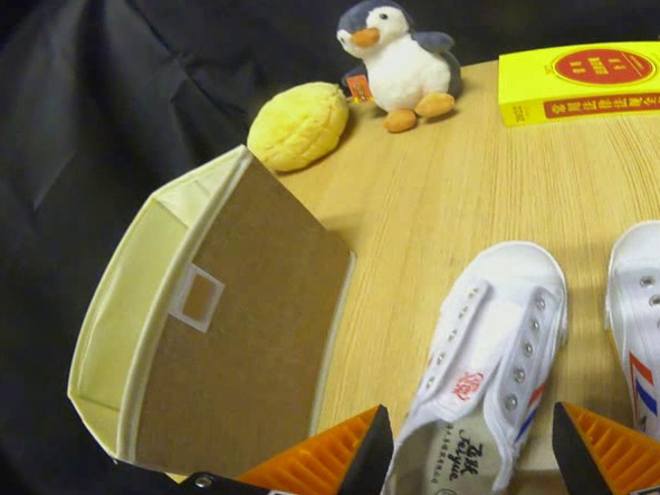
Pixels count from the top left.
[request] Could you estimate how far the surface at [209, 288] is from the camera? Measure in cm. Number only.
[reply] 23.5
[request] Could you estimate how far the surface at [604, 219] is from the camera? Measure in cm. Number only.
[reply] 24.3
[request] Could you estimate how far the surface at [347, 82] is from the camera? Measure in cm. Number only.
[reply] 50.9
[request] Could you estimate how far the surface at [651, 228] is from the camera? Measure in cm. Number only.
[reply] 17.9
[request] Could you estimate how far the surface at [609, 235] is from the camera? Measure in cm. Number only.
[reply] 23.4
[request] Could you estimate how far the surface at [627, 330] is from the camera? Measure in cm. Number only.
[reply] 15.1
